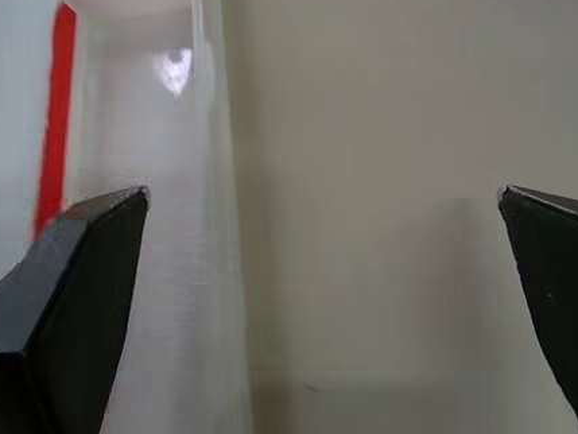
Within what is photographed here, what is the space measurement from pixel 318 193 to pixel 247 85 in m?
0.03

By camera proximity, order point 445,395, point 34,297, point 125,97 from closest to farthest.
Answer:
point 34,297 < point 445,395 < point 125,97

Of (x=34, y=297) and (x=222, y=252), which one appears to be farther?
(x=222, y=252)

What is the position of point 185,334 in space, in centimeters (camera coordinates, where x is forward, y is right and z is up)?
(11.0, -2.1, -2.4)

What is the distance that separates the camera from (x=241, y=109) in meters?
0.13

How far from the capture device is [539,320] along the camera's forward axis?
0.292ft

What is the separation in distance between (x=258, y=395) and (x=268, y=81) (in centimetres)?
7.2

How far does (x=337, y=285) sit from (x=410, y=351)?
19 millimetres

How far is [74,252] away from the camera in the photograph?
0.07 metres

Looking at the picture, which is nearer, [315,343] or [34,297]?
[34,297]

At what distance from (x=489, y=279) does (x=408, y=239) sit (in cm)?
1.8

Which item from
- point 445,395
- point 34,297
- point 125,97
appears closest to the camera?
point 34,297

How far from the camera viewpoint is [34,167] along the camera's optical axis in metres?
0.13

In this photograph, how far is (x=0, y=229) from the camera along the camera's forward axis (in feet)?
0.41

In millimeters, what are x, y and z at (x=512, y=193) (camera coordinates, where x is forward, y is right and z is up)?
(98, 41, 4)

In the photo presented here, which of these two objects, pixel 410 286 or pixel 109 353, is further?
pixel 410 286

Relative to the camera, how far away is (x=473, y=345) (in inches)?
3.99

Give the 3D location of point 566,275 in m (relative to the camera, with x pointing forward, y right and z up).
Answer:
(0.082, 0.042, -0.009)

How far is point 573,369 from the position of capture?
81mm

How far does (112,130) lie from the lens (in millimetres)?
132

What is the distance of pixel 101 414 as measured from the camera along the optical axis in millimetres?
79

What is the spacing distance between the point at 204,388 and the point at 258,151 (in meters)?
0.05

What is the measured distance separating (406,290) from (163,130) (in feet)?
0.22
